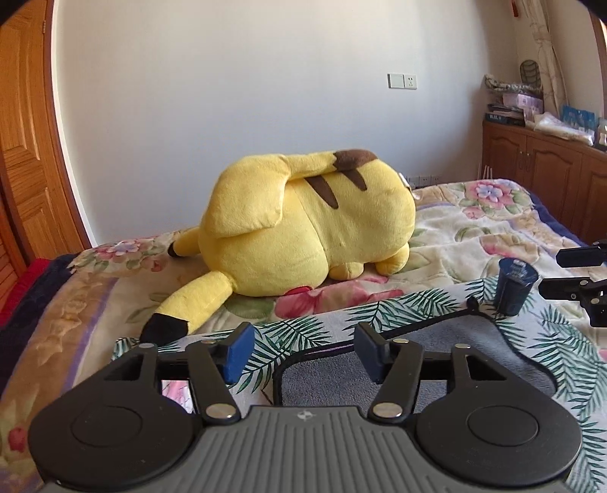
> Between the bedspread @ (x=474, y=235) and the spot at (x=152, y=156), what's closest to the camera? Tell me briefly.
The bedspread @ (x=474, y=235).
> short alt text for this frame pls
Plush toy lying on a bed
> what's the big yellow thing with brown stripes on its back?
It's a large Pikachu plush toy.
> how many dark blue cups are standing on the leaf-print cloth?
Just one
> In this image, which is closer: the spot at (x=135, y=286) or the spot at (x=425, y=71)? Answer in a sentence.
The spot at (x=135, y=286) is closer to the camera.
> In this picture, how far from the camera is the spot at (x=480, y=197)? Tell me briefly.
68.5 cm from the camera.
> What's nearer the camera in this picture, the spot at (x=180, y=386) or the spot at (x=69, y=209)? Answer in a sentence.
The spot at (x=180, y=386) is nearer.
